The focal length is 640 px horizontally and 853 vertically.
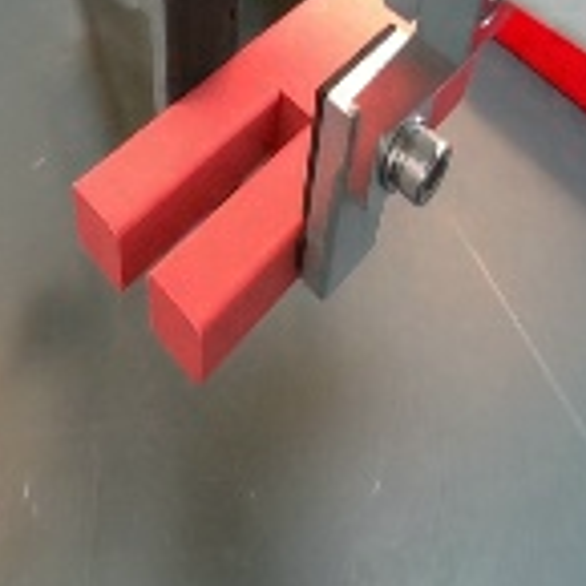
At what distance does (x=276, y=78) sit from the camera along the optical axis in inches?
6.11

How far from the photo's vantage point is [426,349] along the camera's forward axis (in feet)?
0.837

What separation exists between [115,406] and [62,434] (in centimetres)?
2.1

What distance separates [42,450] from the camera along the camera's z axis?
22.7cm

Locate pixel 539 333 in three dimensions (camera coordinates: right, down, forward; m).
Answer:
(0.096, 0.012, 0.261)

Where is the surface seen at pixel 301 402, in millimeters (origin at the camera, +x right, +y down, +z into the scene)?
(3, 31, 242)

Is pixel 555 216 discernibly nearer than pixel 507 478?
No

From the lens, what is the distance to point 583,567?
0.217m

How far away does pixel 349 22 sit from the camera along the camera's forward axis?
16.9cm

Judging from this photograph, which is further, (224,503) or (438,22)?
(224,503)

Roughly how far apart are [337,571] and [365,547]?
0.012m

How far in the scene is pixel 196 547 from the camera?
213 millimetres

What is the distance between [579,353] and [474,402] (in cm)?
4.6

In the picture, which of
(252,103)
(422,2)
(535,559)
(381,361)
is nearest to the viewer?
(422,2)

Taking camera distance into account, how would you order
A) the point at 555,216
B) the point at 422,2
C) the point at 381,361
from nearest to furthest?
1. the point at 422,2
2. the point at 381,361
3. the point at 555,216

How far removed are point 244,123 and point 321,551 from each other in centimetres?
11.9

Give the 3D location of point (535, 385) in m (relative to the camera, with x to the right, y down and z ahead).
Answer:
(0.090, 0.026, 0.249)

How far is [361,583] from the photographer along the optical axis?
0.210 metres

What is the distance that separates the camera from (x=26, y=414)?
0.765 feet

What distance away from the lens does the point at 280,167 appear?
0.141 meters

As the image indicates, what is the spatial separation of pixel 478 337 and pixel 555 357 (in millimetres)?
29

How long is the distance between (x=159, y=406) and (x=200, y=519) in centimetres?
3.8
